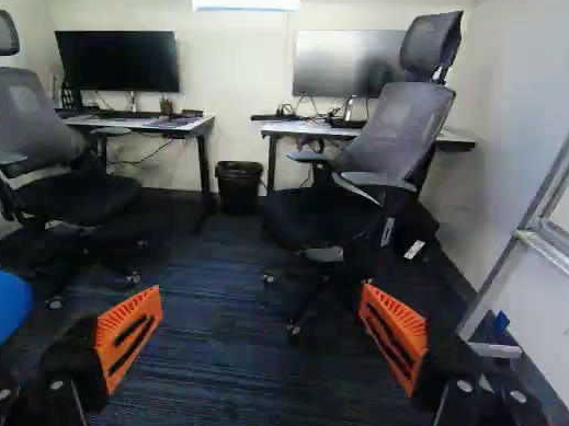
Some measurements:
object width the black bin: 1.1 ft.
